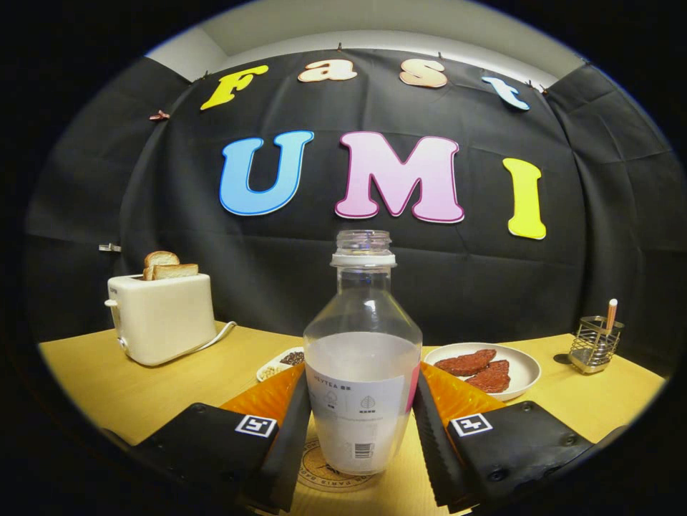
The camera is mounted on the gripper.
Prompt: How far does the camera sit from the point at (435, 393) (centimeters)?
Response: 9.2 centimeters

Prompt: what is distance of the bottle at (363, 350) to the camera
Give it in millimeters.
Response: 94 millimeters

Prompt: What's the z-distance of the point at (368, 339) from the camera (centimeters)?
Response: 9.7 centimeters

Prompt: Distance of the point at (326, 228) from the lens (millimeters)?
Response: 602 millimeters

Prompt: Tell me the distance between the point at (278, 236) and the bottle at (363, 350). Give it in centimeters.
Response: 57.1 centimeters

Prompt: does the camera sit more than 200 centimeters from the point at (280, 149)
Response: No

